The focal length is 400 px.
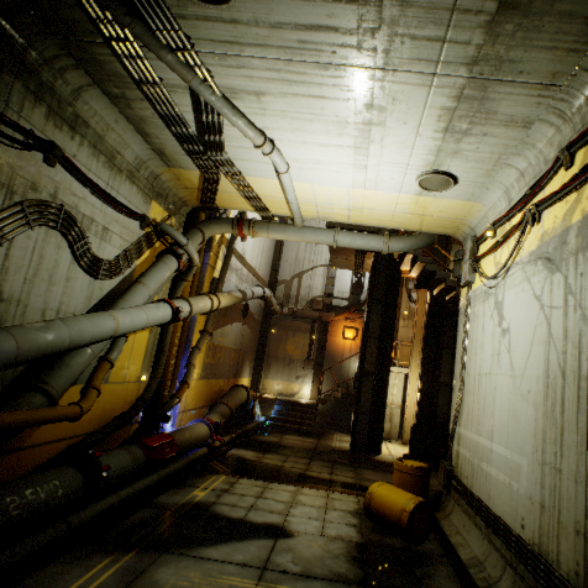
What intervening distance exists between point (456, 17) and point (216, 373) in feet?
48.2

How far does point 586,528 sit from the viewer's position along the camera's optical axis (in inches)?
158

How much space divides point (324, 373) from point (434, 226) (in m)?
12.0

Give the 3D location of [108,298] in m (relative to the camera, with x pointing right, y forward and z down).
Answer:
(-3.97, 9.00, 0.10)

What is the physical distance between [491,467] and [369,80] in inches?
270

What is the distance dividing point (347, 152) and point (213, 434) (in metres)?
8.70

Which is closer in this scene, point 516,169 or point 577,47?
point 577,47

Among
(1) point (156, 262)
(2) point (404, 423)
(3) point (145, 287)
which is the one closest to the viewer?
(3) point (145, 287)

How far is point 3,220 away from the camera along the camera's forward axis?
20.5 feet

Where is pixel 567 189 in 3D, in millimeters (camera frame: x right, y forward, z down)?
(3876, 5235, -1478)

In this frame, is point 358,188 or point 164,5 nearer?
point 164,5

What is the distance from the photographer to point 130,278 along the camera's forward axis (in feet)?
31.9

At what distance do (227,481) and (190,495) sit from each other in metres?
1.43

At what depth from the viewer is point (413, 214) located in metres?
9.95

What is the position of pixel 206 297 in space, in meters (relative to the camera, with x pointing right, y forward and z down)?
(-2.42, 11.55, 0.09)

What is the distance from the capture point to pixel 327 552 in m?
6.48

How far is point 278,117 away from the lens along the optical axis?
7.08 meters

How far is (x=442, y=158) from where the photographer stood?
23.9 feet

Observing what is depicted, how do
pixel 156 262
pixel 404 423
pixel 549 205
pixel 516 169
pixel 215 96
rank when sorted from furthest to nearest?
pixel 404 423 → pixel 156 262 → pixel 516 169 → pixel 215 96 → pixel 549 205

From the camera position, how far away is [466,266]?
9597mm

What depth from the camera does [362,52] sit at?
17.3ft

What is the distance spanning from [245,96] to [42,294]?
15.8 ft
